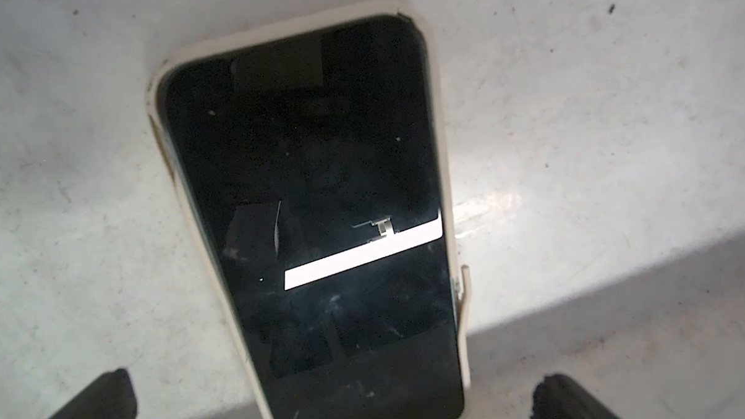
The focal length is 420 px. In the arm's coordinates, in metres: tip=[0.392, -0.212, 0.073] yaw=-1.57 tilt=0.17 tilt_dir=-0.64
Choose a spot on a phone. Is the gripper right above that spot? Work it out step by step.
Phone: at (297, 122)
Spot straight below the gripper: (324, 273)
Gap right in the picture ≈ -0.008 m
Gap up in the picture ≈ 0.049 m
Picture right, in the arm's axes = (cos(yaw), sin(yaw)) = (cos(-1.57), sin(-1.57)) = (0.001, -1.000)
Picture up, in the arm's axes = (-sin(yaw), cos(yaw)) = (1.000, 0.001)
Move = gap right × picture right + gap up × picture up = -0.008 × (0.001, -1.000) + 0.049 × (1.000, 0.001) = (0.049, 0.008) m
Target = tip + move = (0.392, -0.212) + (0.049, 0.008) = (0.441, -0.204) m
Length of the move = √(0.049² + 0.008²) = 0.050 m
Lined up (within 0.02 m)? 0.050 ≥ 0.02, so no
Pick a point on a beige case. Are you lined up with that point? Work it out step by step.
Beige case: at (309, 23)
Spot straight below the gripper: (324, 273)
Gap right in the picture ≈ -0.003 m
Gap up in the picture ≈ 0.075 m
Picture right, in the arm's axes = (cos(yaw), sin(yaw)) = (cos(-1.57), sin(-1.57)) = (0.001, -1.000)
Picture up, in the arm's axes = (-sin(yaw), cos(yaw)) = (1.000, 0.001)
Move = gap right × picture right + gap up × picture up = -0.003 × (0.001, -1.000) + 0.075 × (1.000, 0.001) = (0.075, 0.003) m
Target = tip + move = (0.392, -0.212) + (0.075, 0.003) = (0.467, -0.209) m
Length of the move = √(0.075² + 0.003²) = 0.075 m
Lined up (within 0.02 m)? 0.075 ≥ 0.02, so no
